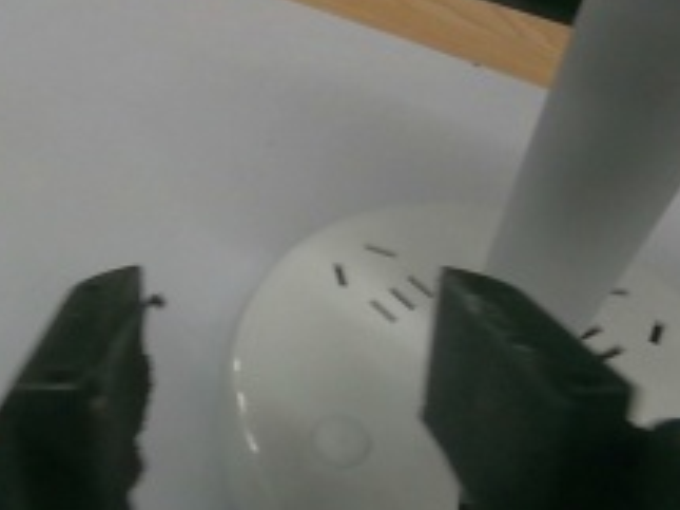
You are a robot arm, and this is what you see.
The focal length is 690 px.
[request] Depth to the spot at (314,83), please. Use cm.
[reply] 28 centimetres
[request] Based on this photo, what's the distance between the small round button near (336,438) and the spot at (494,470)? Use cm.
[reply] 6 centimetres
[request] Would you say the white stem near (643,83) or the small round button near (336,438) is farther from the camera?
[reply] The small round button
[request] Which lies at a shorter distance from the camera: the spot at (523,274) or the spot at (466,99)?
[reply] The spot at (523,274)
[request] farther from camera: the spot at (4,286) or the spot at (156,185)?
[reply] The spot at (156,185)
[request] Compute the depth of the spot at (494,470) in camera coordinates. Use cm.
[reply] 9 centimetres
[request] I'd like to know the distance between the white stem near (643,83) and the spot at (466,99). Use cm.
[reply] 19 centimetres
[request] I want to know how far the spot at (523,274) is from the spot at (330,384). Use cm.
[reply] 6 centimetres
